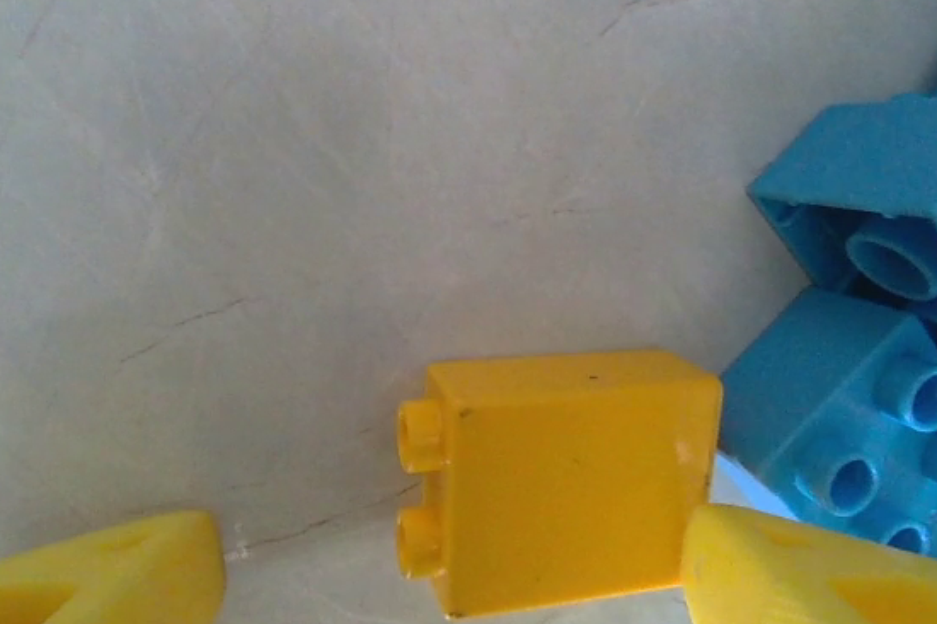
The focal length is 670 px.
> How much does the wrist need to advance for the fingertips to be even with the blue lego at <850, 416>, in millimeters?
6 millimeters
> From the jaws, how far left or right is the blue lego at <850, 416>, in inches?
right 2.2 inches
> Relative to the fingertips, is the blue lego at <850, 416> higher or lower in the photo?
higher
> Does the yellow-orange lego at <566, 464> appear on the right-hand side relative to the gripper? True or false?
true
